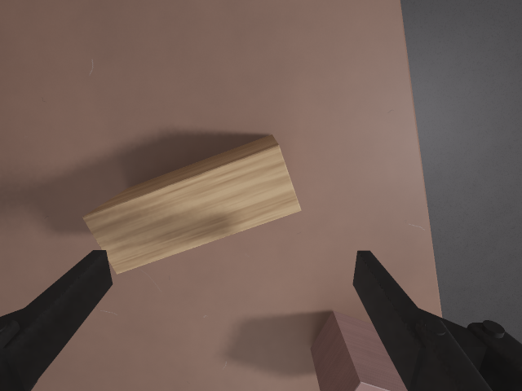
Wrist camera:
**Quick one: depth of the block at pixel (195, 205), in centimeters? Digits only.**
15.5

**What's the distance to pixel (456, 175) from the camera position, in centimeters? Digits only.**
86.8

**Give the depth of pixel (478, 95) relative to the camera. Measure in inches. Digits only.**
31.5

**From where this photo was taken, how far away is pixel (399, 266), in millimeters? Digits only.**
237

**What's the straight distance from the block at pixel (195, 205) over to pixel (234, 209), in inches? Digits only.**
0.8

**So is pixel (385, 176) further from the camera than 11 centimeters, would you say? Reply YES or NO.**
YES

